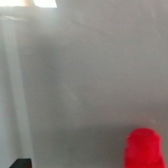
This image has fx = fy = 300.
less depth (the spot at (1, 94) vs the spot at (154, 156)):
the spot at (154, 156)
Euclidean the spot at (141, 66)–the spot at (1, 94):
118 mm
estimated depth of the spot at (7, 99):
259 mm
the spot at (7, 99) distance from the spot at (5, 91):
7 mm
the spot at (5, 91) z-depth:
257 mm
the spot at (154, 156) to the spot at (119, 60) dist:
80 mm
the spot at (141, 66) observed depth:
234 mm
